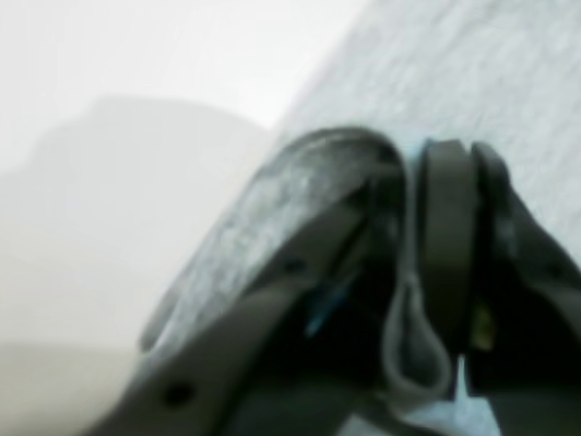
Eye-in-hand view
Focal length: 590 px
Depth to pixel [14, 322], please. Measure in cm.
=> Close to 16.6 centimeters.
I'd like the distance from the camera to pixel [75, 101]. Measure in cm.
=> 16.5 centimeters.
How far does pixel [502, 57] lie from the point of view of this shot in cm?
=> 19.8 centimeters or so.
